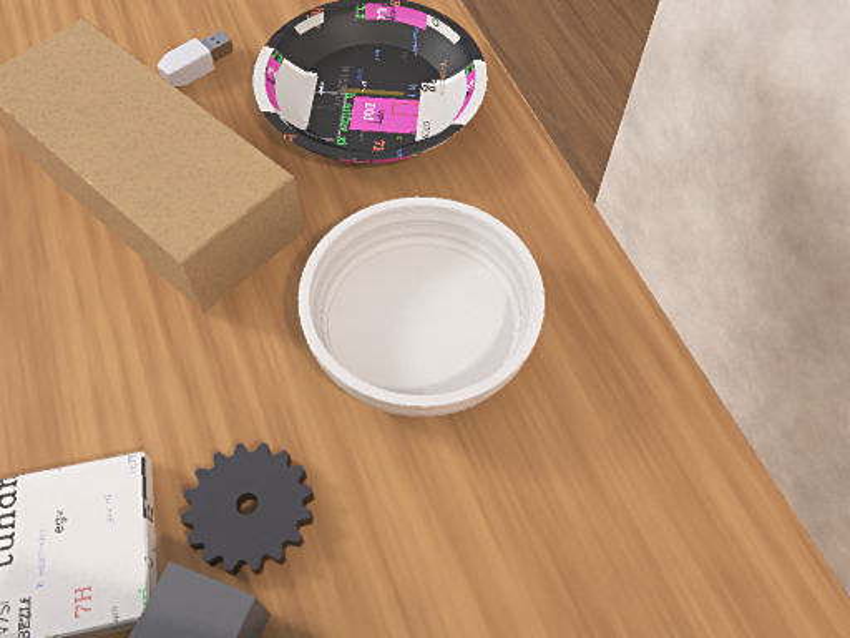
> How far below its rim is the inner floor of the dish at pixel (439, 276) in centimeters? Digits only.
1.9
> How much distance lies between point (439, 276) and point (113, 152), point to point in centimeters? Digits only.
12.5
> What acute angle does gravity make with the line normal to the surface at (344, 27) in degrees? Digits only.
44
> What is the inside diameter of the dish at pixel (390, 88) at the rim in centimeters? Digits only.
8.8
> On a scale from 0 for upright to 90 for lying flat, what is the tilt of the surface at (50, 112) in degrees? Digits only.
90
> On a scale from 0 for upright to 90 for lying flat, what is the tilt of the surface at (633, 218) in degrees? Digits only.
0
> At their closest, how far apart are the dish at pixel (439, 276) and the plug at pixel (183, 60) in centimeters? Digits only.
11.9
